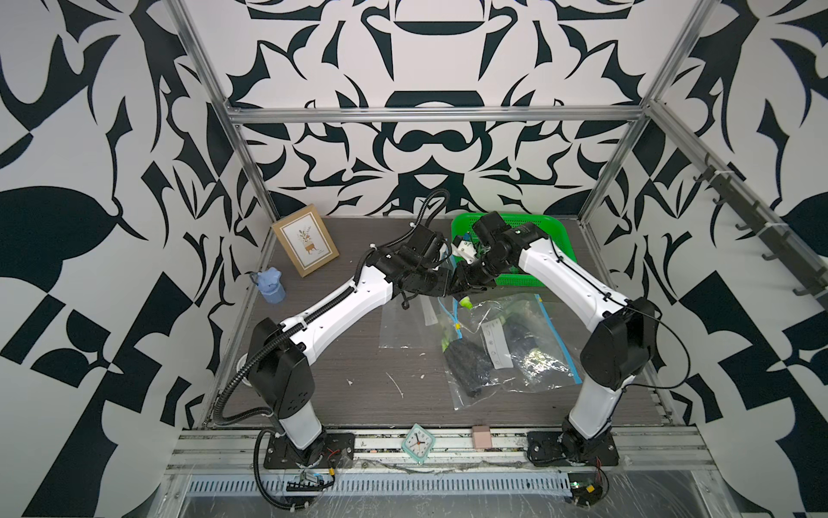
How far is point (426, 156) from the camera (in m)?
1.073
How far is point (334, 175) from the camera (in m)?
1.126
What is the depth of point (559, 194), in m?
1.203
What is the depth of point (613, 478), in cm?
72.3
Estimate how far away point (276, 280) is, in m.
0.835
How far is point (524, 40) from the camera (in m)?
0.812
